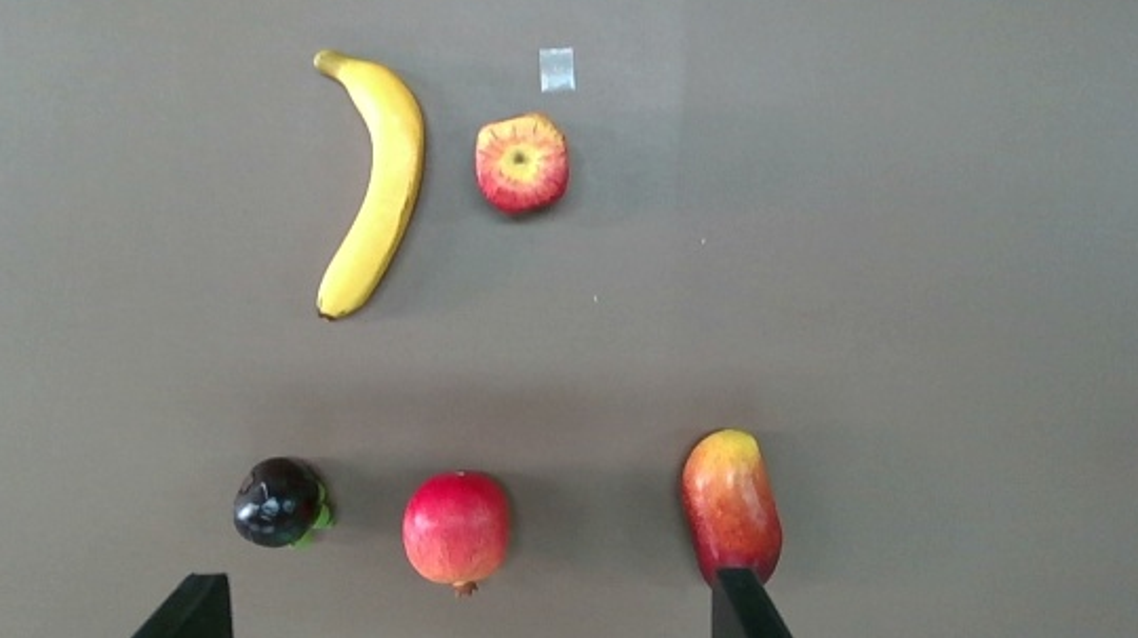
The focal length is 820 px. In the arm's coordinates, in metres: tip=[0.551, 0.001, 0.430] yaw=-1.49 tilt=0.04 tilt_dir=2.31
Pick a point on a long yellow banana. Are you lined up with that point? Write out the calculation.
Long yellow banana: at (388, 108)
Going straight down, the gripper lands at: (536, 296)
Offset right in the picture ≈ -0.098 m
Offset up in the picture ≈ 0.136 m
Picture right, in the arm's axes = (cos(yaw), sin(yaw)) = (cos(-1.49), sin(-1.49)) = (0.081, -0.997)
Picture up, in the arm's axes = (-sin(yaw), cos(yaw)) = (0.997, 0.081)
Move = offset right × picture right + offset up × picture up = -0.098 × (0.081, -0.997) + 0.136 × (0.997, 0.081) = (0.128, 0.109) m
New position = tip + move = (0.551, 0.001) + (0.128, 0.109) = (0.679, 0.110) m
Length of the move = √(0.128² + 0.109²) = 0.168 m
Lined up (within 0.02 m)? 0.168 ≥ 0.02, so no
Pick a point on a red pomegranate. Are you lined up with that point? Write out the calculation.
Red pomegranate: at (454, 525)
Going straight down, the gripper lands at: (536, 296)
Offset right in the picture ≈ -0.058 m
Offset up in the picture ≈ -0.145 m
Picture right, in the arm's axes = (cos(yaw), sin(yaw)) = (cos(-1.49), sin(-1.49)) = (0.081, -0.997)
Picture up, in the arm's axes = (-sin(yaw), cos(yaw)) = (0.997, 0.081)
Move = offset right × picture right + offset up × picture up = -0.058 × (0.081, -0.997) + (-0.145) × (0.997, 0.081) = (-0.149, 0.046) m
New position = tip + move = (0.551, 0.001) + (-0.149, 0.046) = (0.402, 0.047) m
Length of the move = √((-0.149)² + 0.046²) = 0.156 m
Lined up (within 0.02 m)? 0.156 ≥ 0.02, so no
